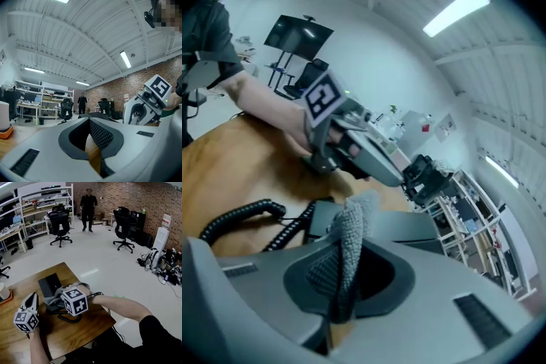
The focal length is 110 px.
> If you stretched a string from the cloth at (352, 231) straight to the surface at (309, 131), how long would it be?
5.6 inches.
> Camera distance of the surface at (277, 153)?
5.9 inches.
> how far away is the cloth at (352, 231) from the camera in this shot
3.3 inches.
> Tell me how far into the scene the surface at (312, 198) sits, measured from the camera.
6.0 inches.
